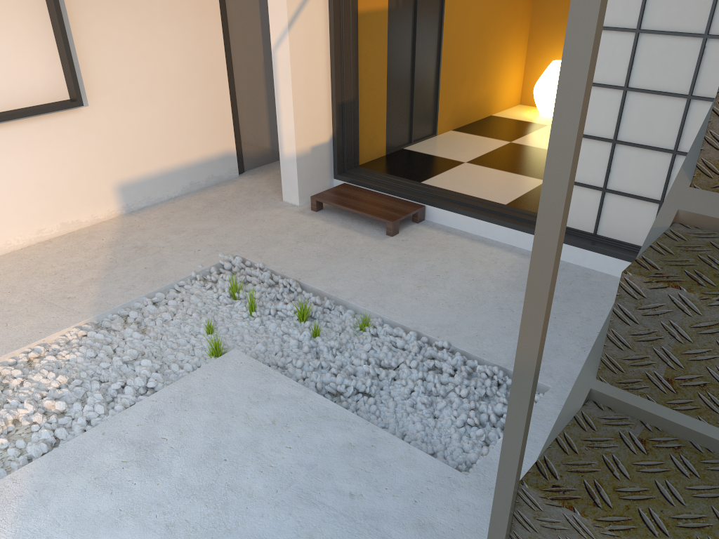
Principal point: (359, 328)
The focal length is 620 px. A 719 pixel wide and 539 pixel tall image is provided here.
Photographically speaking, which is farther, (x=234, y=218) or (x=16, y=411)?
(x=234, y=218)

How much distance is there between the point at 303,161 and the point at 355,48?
0.83 meters

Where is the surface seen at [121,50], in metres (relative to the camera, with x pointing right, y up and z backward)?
(-1.47, 1.71, -3.82)

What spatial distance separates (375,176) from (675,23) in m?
2.08

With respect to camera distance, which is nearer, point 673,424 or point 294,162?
point 673,424

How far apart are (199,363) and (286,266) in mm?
956

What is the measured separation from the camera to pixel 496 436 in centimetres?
235

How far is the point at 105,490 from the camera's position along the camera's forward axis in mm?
2035

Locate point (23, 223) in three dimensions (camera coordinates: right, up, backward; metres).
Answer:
(-2.02, 0.63, -3.72)

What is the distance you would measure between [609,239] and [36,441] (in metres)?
2.97

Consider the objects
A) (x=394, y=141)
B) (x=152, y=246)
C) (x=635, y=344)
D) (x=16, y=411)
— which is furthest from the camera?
(x=394, y=141)

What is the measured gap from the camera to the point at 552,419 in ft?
7.59

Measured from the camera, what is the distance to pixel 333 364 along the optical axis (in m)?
2.71

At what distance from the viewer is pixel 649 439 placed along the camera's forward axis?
89 centimetres

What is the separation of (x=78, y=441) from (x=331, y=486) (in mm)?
944

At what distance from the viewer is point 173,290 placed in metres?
3.37

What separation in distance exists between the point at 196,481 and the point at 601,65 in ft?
8.98

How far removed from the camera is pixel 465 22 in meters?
5.07

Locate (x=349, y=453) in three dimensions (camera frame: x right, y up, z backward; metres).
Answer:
(-0.04, -0.44, -2.17)

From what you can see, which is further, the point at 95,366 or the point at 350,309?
the point at 350,309

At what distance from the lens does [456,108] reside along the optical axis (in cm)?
541

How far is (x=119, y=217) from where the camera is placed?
4.16 m

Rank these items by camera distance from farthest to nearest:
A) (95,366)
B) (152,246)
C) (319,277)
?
(152,246) → (319,277) → (95,366)
